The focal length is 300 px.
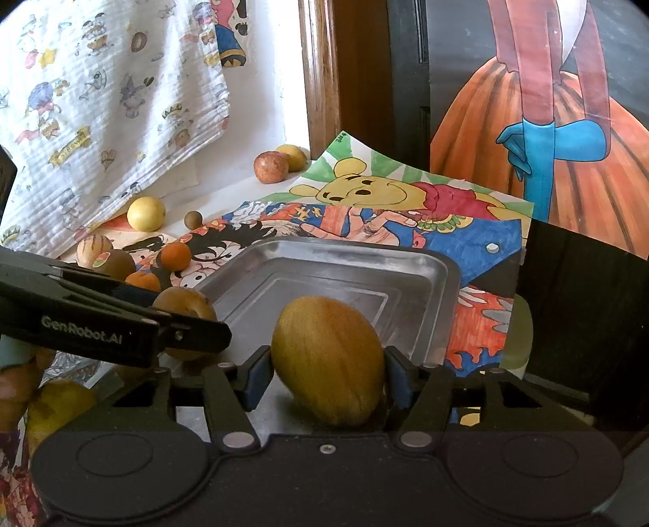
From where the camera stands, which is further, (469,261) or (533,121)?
(533,121)

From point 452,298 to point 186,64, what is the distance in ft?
1.609

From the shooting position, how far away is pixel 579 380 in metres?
0.634

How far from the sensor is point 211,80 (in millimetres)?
396

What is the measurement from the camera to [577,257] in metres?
0.519

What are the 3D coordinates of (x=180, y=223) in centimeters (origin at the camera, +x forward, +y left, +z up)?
(40.3, 21.6, 8.2)

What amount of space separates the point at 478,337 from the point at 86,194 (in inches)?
18.92

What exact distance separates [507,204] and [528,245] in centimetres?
28.9

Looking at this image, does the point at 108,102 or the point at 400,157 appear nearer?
the point at 108,102

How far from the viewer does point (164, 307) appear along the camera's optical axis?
180mm

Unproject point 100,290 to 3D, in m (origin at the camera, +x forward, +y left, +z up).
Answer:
(0.168, 0.158, -0.007)

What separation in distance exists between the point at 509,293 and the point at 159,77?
1.722 feet

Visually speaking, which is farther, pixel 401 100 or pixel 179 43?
pixel 401 100

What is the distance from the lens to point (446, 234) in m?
0.256

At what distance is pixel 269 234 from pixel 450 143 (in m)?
0.499

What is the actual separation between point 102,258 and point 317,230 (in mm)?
227

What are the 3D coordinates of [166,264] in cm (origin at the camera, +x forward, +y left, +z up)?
(28.1, 16.7, 1.6)

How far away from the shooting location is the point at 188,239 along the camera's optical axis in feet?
1.167

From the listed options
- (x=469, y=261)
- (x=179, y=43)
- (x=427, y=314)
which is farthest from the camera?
(x=179, y=43)

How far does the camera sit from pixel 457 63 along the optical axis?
482 mm

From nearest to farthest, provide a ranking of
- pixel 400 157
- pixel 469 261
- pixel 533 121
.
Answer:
1. pixel 469 261
2. pixel 533 121
3. pixel 400 157

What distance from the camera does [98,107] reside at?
27.0 centimetres

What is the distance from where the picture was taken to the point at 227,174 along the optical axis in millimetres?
523
